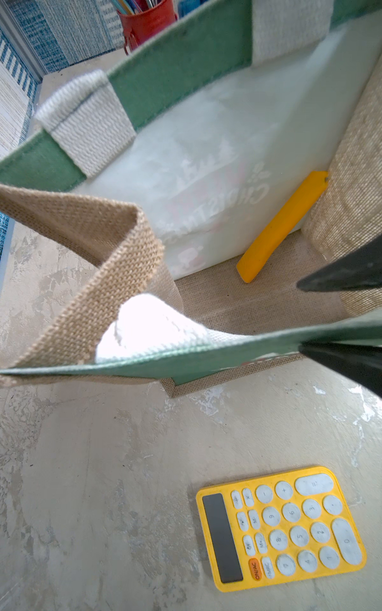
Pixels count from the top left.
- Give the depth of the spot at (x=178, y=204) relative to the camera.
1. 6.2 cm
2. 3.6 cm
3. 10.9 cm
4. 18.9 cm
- 4. 18.9 cm
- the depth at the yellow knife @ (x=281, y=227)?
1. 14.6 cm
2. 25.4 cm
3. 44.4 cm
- 2. 25.4 cm
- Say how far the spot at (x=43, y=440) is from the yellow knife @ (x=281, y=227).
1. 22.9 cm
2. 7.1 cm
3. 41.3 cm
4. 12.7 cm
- 3. 41.3 cm
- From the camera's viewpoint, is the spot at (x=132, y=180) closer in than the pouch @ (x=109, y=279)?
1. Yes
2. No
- 2. No
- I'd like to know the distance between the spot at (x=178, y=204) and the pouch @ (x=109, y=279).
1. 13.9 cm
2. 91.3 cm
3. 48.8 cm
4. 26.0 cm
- 1. 13.9 cm
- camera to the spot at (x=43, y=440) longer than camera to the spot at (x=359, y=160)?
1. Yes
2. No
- 1. Yes
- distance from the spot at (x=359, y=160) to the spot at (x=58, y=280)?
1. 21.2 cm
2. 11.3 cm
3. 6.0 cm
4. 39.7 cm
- 4. 39.7 cm
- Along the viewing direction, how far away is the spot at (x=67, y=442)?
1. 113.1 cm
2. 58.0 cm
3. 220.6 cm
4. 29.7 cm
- 4. 29.7 cm
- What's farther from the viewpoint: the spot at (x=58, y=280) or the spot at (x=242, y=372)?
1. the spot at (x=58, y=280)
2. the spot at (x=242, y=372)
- 1. the spot at (x=58, y=280)
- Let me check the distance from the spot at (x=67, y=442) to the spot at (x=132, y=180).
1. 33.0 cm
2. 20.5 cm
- 1. 33.0 cm
